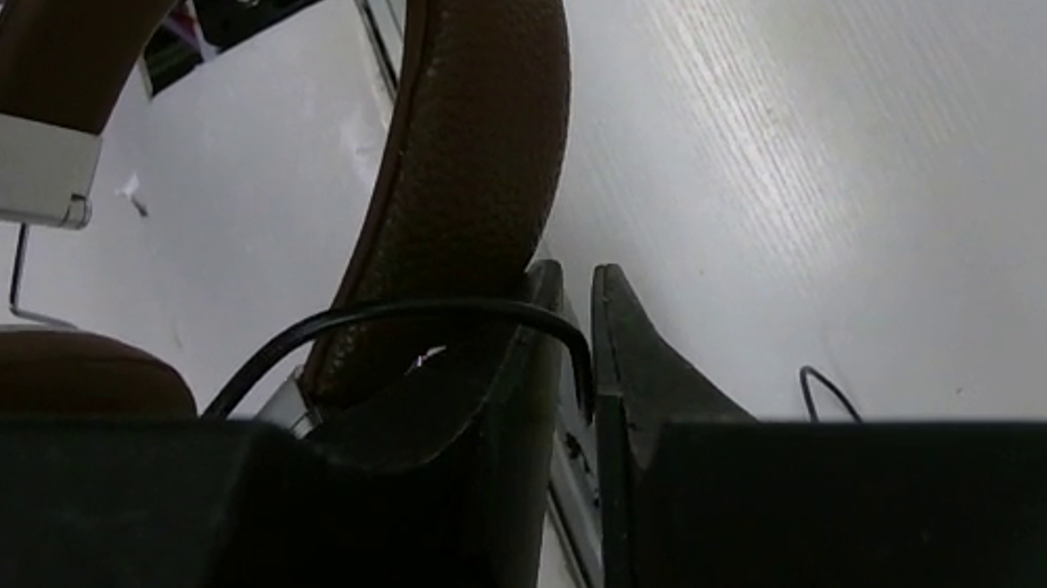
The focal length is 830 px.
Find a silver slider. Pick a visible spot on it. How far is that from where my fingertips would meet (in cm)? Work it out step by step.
Where the fingertips would meet: pixel (574, 279), depth ≈ 14.9 cm
Silver slider: pixel (13, 174), depth ≈ 19.2 cm
Forward = object depth - fingertip depth = 19.2 - 14.9 = 4.3 cm
Right of the fingertips ≈ -13.4 cm
Down from the fingertips ≈ -1.9 cm
Straight-line distance = sqrt(forward^2 + right^2 + down^2) = sqrt(4.3^2 + (-13.4)^2 + (-1.9)^2) = 14.2 cm
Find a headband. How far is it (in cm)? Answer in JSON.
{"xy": [468, 97], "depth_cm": 11.8}
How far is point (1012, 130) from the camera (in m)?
0.350
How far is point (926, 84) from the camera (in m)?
0.362
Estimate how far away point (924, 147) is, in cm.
35.6
